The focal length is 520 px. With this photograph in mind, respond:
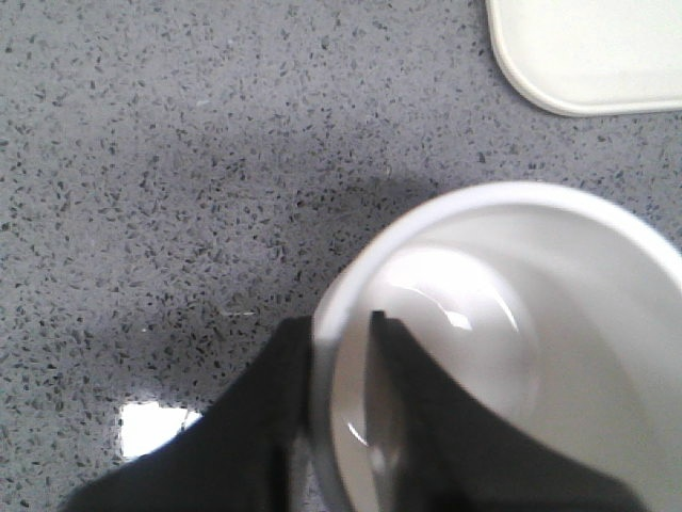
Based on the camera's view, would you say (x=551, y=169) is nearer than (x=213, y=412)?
No

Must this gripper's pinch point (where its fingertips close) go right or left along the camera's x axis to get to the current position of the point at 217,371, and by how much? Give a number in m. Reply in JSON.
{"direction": "left", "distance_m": 0.043}

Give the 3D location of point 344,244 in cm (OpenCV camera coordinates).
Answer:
(0.1, 0.4, 19.5)

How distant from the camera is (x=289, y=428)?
0.071 metres

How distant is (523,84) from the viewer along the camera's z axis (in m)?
0.198

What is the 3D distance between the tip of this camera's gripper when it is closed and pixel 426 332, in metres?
0.066

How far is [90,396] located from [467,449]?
156 mm

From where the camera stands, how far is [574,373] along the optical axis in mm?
152

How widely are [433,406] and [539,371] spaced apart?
0.105 metres

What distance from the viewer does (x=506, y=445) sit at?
6.5cm

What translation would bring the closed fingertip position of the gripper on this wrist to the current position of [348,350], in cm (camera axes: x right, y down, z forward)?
(0.3, 0.5, 5.4)

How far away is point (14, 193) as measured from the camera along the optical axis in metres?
0.184

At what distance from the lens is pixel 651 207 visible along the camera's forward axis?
20.9 centimetres

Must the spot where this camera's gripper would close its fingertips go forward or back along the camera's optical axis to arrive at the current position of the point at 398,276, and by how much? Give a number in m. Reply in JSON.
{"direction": "forward", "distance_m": 0.057}

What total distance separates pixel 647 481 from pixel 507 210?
73 millimetres

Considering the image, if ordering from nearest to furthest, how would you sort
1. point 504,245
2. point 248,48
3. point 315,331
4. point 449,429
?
point 449,429, point 315,331, point 504,245, point 248,48

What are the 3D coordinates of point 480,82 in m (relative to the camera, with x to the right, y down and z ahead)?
(0.054, -0.060, 0.208)

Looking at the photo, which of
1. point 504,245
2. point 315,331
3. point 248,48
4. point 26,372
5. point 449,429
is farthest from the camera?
point 248,48

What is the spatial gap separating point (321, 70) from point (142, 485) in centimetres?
17.1

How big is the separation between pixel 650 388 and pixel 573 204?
0.173 ft

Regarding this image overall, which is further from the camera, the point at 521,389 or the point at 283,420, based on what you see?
the point at 521,389

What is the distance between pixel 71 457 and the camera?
0.579 feet

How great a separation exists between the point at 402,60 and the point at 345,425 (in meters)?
0.135

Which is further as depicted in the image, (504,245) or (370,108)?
(370,108)

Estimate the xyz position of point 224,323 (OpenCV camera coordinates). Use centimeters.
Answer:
(-4.2, 3.2, 18.7)

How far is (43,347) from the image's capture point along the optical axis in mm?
180

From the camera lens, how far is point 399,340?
0.100 meters
